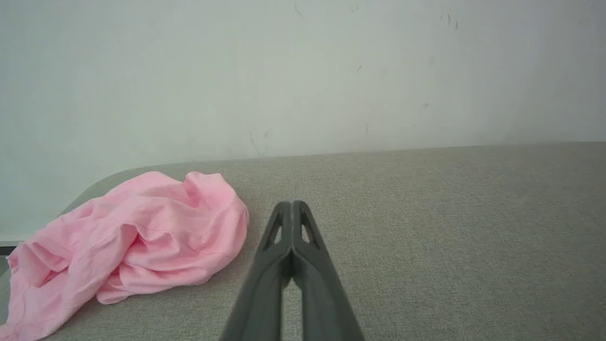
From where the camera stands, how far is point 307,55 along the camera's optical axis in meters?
0.515

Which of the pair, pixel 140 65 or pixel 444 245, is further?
pixel 140 65

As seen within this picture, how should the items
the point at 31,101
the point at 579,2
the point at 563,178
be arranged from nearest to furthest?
the point at 563,178
the point at 579,2
the point at 31,101

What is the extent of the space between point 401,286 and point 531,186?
267 millimetres

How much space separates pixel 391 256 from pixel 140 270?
0.232 m

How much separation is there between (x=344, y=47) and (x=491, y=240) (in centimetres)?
40.5

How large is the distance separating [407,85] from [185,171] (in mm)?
467

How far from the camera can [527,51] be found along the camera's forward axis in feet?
1.700

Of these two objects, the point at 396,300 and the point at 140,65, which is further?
the point at 140,65

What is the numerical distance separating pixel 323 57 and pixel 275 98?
0.129m

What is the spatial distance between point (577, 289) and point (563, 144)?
14.89 inches

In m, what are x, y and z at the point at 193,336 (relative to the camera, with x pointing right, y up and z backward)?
(-0.091, -0.138, -0.214)

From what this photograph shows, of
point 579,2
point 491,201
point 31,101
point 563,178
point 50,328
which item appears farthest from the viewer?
point 31,101

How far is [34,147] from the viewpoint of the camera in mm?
604

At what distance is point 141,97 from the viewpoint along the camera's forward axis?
0.549 meters

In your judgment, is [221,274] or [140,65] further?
[140,65]

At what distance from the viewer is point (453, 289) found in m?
0.233

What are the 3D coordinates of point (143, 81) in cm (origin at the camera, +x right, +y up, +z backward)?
(-32.7, 18.2, -53.1)

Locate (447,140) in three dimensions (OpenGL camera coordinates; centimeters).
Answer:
(34.1, 6.9, -62.6)

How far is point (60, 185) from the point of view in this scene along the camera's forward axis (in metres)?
0.670

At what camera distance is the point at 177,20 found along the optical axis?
1.555ft

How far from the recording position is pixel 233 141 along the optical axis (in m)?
0.614

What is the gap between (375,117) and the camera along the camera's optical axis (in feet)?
1.932
